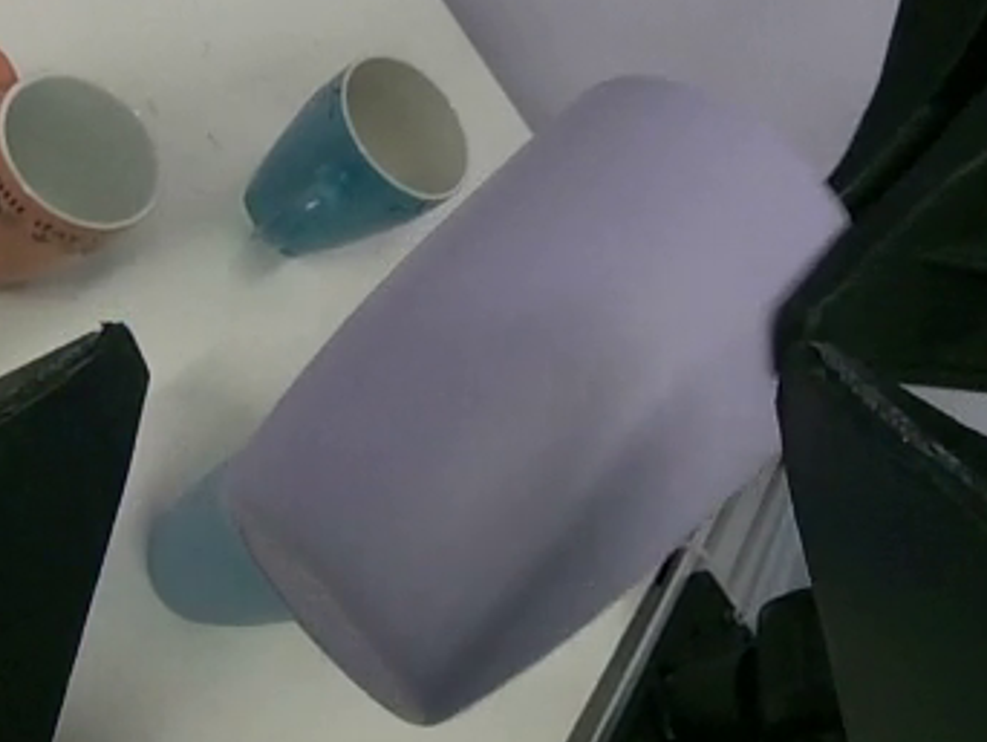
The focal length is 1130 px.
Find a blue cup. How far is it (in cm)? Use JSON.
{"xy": [367, 160], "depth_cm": 52.4}
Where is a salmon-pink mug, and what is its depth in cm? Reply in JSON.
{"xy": [59, 163], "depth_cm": 46.5}
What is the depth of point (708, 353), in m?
0.179
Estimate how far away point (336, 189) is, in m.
0.535
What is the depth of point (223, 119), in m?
0.612
